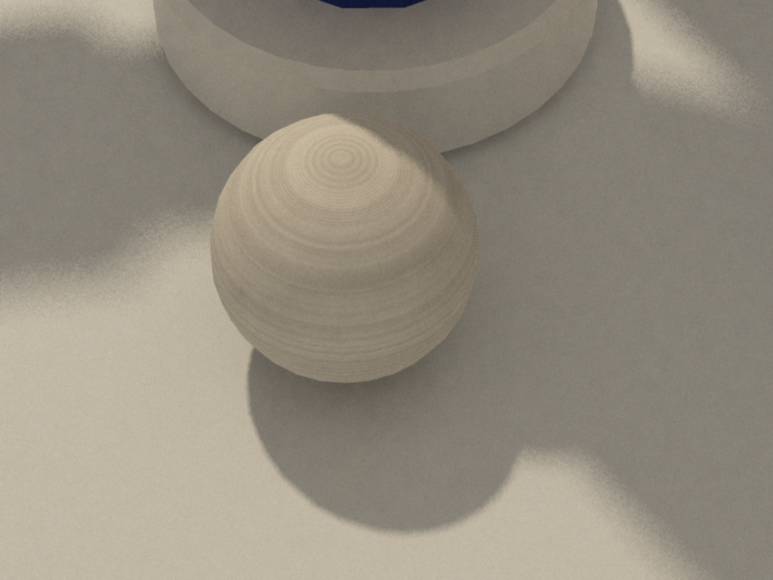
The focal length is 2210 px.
the ball at column 344, row 248 distance to camera - 51.5 centimetres
depth reading for the spot at pixel column 371, row 496 - 54.3 centimetres
point-to-point distance the spot at pixel column 328, row 333–the ball at column 344, row 248 - 2.2 centimetres
the spot at pixel column 629, row 172 camera distance - 60.7 centimetres
